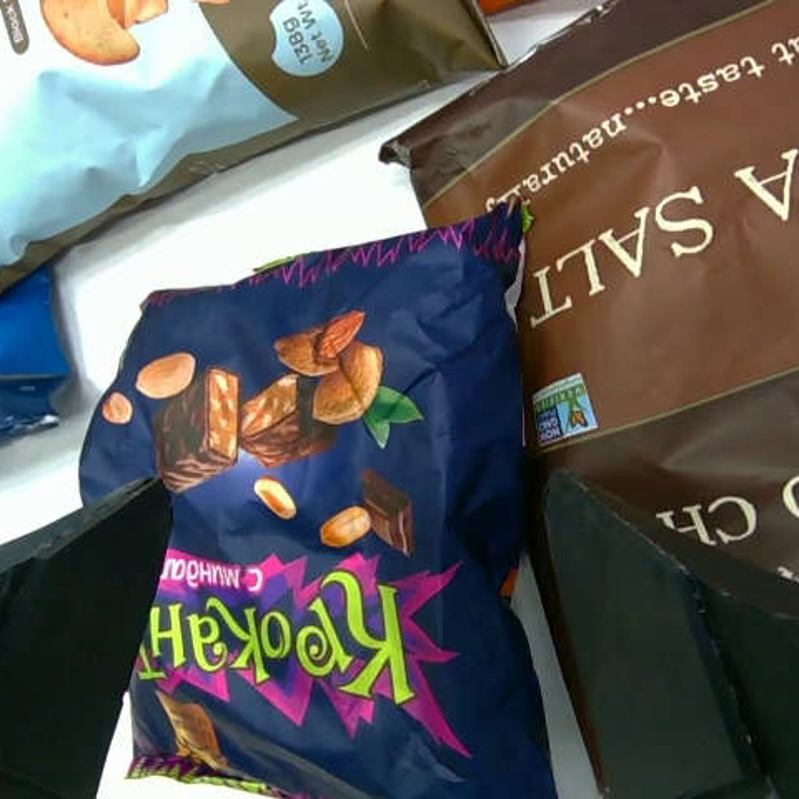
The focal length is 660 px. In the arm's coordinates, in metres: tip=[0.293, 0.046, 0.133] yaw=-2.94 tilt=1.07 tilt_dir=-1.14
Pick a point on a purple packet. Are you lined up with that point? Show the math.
Purple packet: pixel (328, 568)
Where the gripper would land if lowered vertically: (425, 492)
Error right in the picture ≈ -0.038 m
Error up in the picture ≈ -0.024 m
Picture right, in the arm's axes = (cos(yaw), sin(yaw)) = (cos(-2.94), sin(-2.94)) = (-0.980, -0.200)
Picture up, in the arm's axes = (-sin(yaw), cos(yaw)) = (0.200, -0.980)
Move = error right × picture right + error up × picture up = -0.038 × (-0.980, -0.200) + (-0.024) × (0.200, -0.980) = (0.032, 0.031) m
Goal = tip + move = (0.293, 0.046) + (0.032, 0.031) = (0.325, 0.077) m
Distance to move = √(0.032² + 0.031²) = 0.045 m
Lined up (within 0.02 m)? 0.045 ≥ 0.02, so no
